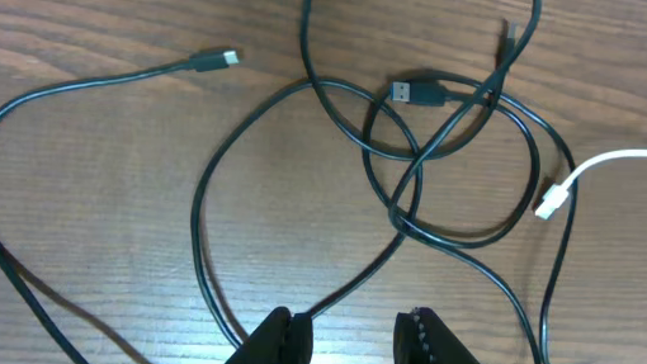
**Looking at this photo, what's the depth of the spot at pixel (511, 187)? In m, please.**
I'd estimate 0.294 meters.

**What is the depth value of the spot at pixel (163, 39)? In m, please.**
0.268 meters, roughly.

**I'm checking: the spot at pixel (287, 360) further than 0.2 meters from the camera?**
nope

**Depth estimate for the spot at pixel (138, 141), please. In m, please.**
Depth: 0.263 meters.

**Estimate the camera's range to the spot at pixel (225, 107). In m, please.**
It's about 0.271 meters away.

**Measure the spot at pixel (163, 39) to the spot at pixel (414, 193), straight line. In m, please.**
Estimated: 0.192 meters.

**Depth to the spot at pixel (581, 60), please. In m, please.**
Roughly 0.308 meters from the viewpoint.

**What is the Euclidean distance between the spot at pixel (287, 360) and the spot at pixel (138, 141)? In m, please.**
That's roughly 0.214 meters.

